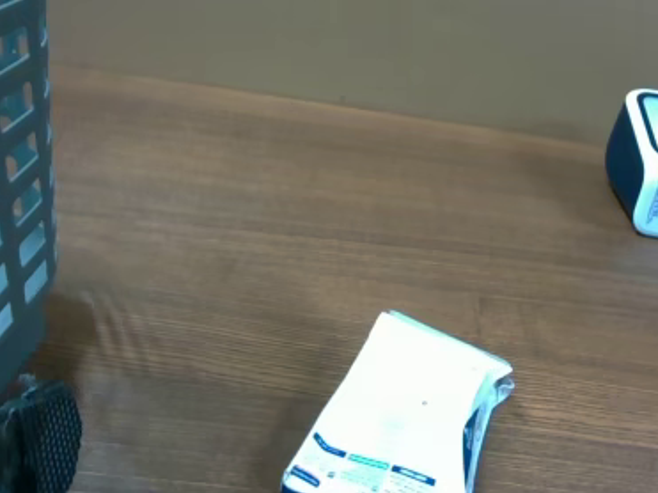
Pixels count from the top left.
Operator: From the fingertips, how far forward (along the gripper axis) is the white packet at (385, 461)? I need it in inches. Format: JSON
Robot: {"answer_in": 4.1}
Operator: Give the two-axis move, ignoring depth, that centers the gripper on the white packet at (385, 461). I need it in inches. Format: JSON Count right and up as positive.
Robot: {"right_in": 0.2, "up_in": -5.5}
